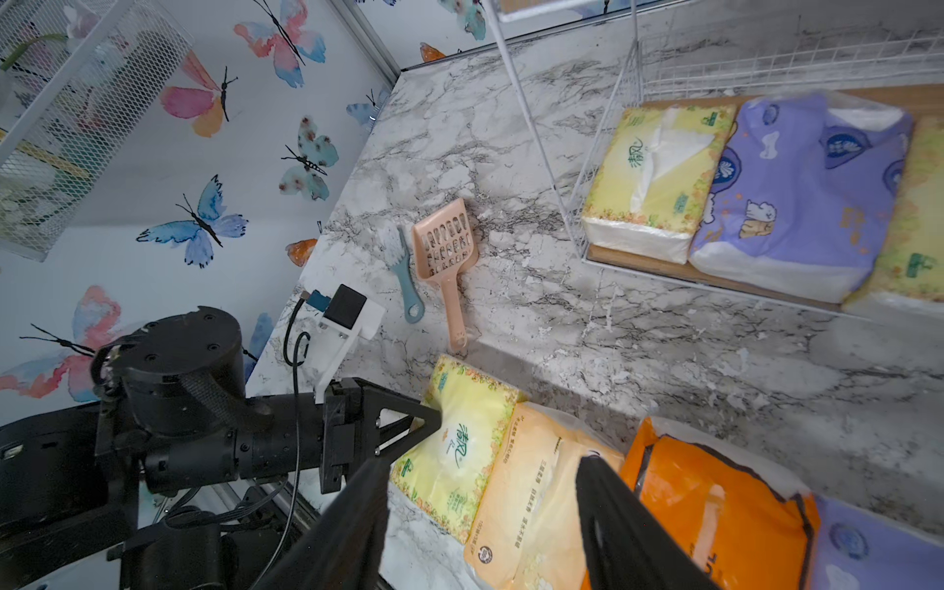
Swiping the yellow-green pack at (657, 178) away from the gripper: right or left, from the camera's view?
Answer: Right
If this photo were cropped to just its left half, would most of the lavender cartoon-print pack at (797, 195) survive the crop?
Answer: No
